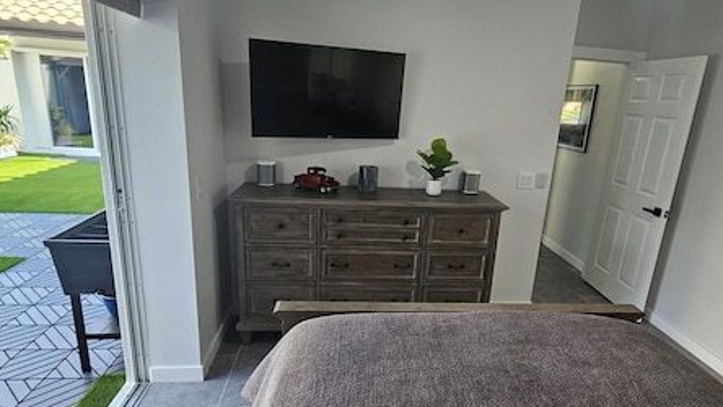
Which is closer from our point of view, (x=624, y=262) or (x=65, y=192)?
(x=624, y=262)

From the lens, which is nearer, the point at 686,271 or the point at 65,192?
the point at 686,271

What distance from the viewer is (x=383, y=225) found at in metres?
2.56

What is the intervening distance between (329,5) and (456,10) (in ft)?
2.68

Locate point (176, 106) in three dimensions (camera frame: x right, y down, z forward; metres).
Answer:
(-0.86, -0.45, 2.06)

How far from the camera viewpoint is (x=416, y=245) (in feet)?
8.49

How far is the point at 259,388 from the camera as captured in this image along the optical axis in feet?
4.89

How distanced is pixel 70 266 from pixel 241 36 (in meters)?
1.62

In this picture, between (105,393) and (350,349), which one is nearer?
(350,349)

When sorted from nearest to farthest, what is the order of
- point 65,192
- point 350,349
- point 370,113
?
1. point 350,349
2. point 370,113
3. point 65,192

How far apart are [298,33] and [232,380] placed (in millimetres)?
2132

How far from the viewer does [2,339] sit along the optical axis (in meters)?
2.75

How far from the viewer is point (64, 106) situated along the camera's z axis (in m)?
6.13

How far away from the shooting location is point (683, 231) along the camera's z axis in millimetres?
2864

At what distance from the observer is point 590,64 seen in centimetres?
409

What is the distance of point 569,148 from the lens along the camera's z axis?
4412 mm

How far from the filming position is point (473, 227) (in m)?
2.59

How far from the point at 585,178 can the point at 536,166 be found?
5.05 feet

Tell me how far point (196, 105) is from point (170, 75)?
26 centimetres

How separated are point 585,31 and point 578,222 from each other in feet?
6.24

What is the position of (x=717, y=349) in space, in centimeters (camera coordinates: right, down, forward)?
(235, 96, 254)

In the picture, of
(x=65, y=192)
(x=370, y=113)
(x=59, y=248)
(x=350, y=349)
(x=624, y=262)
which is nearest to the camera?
(x=350, y=349)

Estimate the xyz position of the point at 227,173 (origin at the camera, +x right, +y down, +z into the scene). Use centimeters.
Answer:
(-88, -20, 286)
